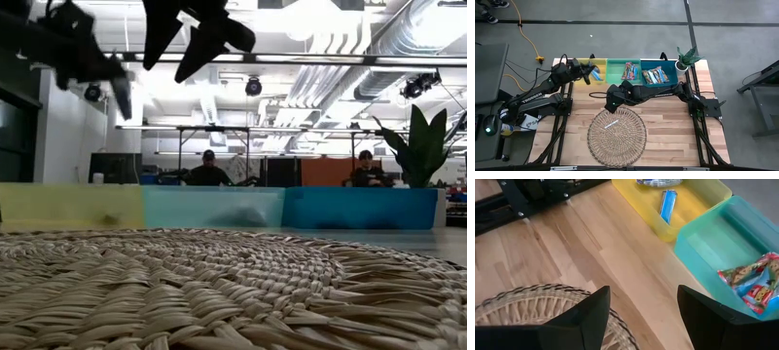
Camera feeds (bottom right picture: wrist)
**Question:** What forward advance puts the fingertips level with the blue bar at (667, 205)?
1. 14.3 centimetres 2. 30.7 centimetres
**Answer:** 2. 30.7 centimetres

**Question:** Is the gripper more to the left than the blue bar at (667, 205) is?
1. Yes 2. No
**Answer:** 1. Yes

